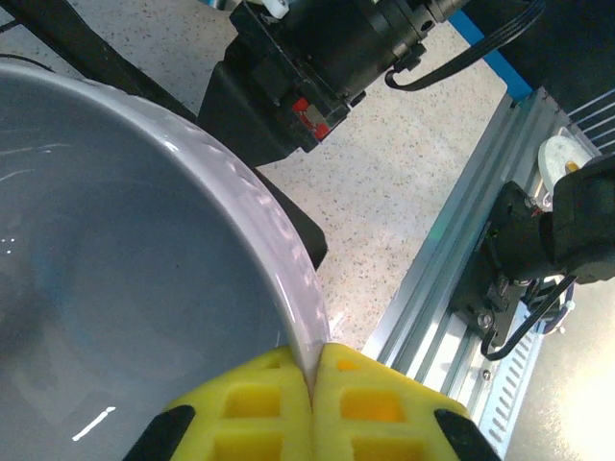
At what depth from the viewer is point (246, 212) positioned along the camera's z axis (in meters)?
0.077

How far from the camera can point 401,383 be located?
7.1cm

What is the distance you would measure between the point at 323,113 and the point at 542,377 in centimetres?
38.9

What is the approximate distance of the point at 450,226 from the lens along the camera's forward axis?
400 millimetres

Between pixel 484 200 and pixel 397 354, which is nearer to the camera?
pixel 397 354

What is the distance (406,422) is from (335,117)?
150mm

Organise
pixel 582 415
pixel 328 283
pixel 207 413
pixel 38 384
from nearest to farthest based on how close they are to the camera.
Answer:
pixel 207 413, pixel 38 384, pixel 328 283, pixel 582 415

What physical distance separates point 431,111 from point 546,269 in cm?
21.3

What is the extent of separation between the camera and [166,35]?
318 mm

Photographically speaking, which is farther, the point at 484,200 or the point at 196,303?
the point at 484,200

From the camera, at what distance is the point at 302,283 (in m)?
0.088

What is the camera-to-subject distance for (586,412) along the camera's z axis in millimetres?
406

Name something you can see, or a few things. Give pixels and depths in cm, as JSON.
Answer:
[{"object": "bowl", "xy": [144, 288], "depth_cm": 15.9}]

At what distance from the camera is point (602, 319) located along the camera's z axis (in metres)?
0.467

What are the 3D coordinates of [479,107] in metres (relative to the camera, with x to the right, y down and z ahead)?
(0.222, -0.159, 0.482)

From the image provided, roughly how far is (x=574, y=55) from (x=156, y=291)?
2.034ft

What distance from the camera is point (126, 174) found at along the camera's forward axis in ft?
0.451

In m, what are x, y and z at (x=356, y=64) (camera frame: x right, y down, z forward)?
(0.023, -0.079, 0.178)
